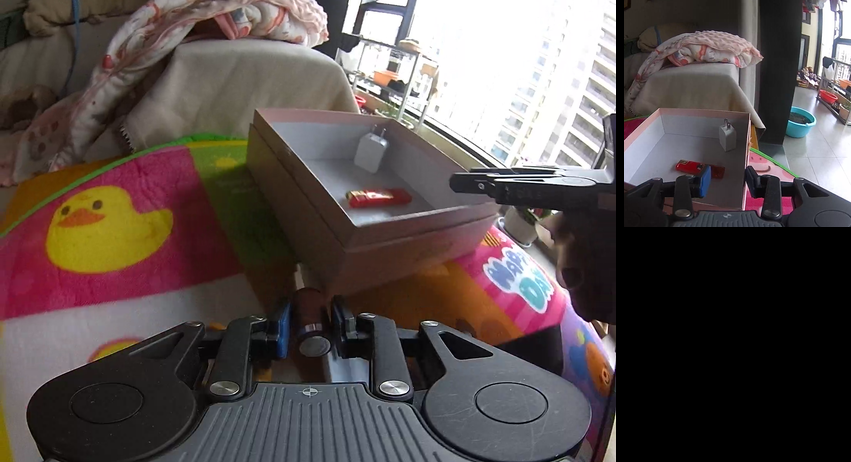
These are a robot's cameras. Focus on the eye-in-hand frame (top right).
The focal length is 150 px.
### Along whichever side is longest, how long is the white plug adapter seen at (727,138)? I need it in metres.
Approx. 0.054 metres

### In this picture, how far from the camera is the blue basin seen at (801,126)? I need it in metres.
Approx. 1.115 metres

### The white plug adapter seen at (727,138): how wide? I need it in metres.
Approx. 0.029 metres

### Checking: how far is the red lighter seen at (693,166) from the open pink box seen at (624,150)? I need it in metres.
Approx. 0.108 metres

### Looking at this photo, is the open pink box seen at (624,150) or the white plug adapter seen at (727,138) farther from where the picture was taken?
The white plug adapter

